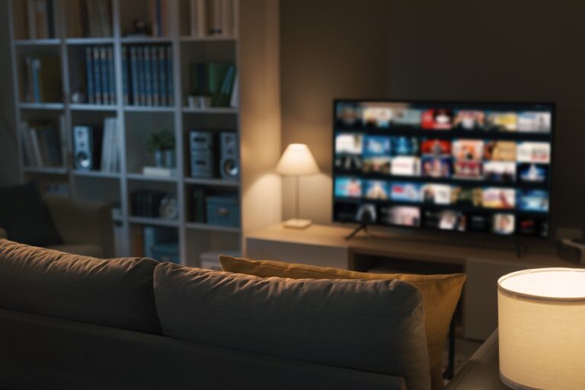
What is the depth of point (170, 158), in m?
5.016
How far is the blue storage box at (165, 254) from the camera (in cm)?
508.2
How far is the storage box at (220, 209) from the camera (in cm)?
477.7
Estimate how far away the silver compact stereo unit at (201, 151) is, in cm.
477.0
